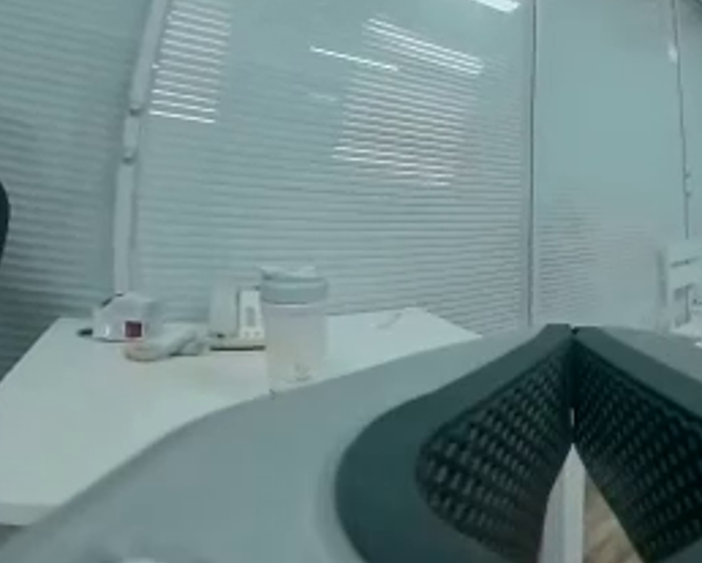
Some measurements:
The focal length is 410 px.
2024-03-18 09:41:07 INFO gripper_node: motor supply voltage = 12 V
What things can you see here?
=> Gripper, white table, lidded container, small items, blinds, glass panels
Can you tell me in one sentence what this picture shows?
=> A gripper with dark, textured fingertips is in front of a white table holding a clear lidded container and a few small items, with glass panels and blinds behind.
Which is further into the scene, the bottle at pixel <292, 327> or the point at <613, 246>?
=> the point at <613, 246>
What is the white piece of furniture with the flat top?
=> A table
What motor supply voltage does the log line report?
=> 12 V
Work out how far the bottle at pixel <292, 327> is from the point at <553, 17>. Use cm.
=> 133.2 centimeters
